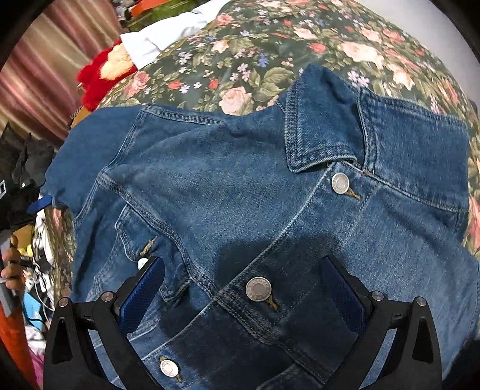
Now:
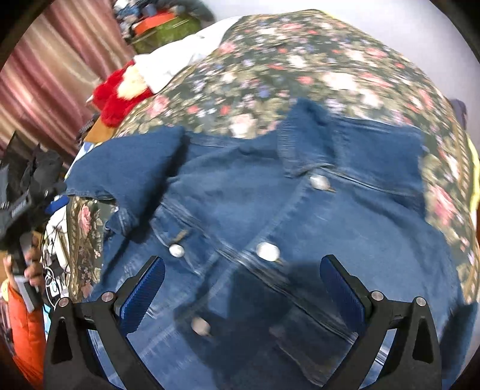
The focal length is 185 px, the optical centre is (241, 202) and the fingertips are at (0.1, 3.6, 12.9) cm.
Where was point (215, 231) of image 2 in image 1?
[189, 247]
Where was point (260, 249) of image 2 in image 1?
[248, 284]
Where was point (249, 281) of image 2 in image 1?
[228, 328]
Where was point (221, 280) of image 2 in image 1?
[193, 318]
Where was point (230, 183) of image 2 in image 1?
[211, 177]
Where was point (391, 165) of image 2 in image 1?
[433, 167]
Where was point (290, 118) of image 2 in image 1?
[301, 88]
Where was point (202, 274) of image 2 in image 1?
[172, 304]
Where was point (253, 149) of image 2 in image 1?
[246, 129]
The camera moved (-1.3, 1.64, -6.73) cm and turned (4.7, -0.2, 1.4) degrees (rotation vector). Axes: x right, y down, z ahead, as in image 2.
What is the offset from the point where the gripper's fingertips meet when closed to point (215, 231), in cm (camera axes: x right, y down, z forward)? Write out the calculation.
In image 1: (189, 247)
Lens distortion: small
Corrected for the turn = (189, 247) rotated by (-4.7, 0.2, -1.4) degrees = (190, 265)
Shift in y = 265 − 231 = 34 px
Pixels from centre = 265 − 202 = 63 px
Depth = (focal length × move down − pixels from centre × move ahead) / shift = (185 × 1.64 − 63 × (-6.73)) / 34 = (303.4 − (-423.99)) / 34 = 727.39 / 34 = 21.4 cm
Right of the camera = (x − centre x) × depth / focal length = (215 − 241) × 21.4 / 185 = -3.0 cm
Down from the camera = (y − centre y) × depth / focal length = (231 − 202) × 21.4 / 185 = 3.4 cm
From the fingertips = (right, down, depth) − fingertips = (-3.0, 3.4, 21.4) − (0.1, 3.6, 12.9) = (-3.1, -0.2, 8.5) cm
Between the fingers? no
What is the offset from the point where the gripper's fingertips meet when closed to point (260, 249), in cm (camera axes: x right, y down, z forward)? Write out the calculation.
In image 1: (248, 284)
Lens distortion: small
Corrected for the turn = (248, 284) rotated by (-4.7, 0.2, -1.4) degrees = (251, 303)
Shift in y = 303 − 249 = 54 px
Pixels from centre = 303 − 202 = 101 px
Depth = (focal length × move down − pixels from centre × move ahead) / shift = (185 × 1.64 − 101 × (-6.73)) / 54 = (303.4 − (-679.73)) / 54 = 983.13 / 54 = 18.2 cm
Right of the camera = (x − centre x) × depth / focal length = (260 − 241) × 18.2 / 185 = 1.9 cm
Down from the camera = (y − centre y) × depth / focal length = (249 − 202) × 18.2 / 185 = 4.6 cm
From the fingertips = (right, down, depth) − fingertips = (1.9, 4.6, 18.2) − (0.1, 3.6, 12.9) = (1.8, 1.0, 5.3) cm
Between the fingers? no
